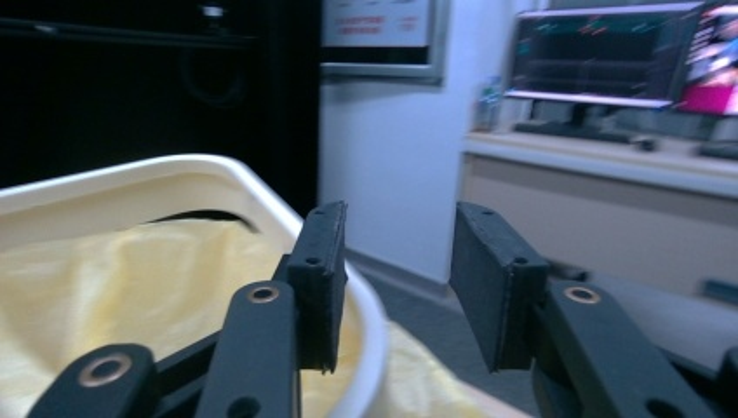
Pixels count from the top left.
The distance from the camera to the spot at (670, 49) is 129 centimetres.
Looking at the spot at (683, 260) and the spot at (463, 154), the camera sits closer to the spot at (683, 260).
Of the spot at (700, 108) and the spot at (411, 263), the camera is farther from the spot at (411, 263).
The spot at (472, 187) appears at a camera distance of 148 centimetres.
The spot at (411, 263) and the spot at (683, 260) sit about 97 centimetres from each other.
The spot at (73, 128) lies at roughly 110 centimetres from the camera.
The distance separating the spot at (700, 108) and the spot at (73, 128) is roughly 201 centimetres.
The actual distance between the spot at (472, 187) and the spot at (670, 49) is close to 81 centimetres.
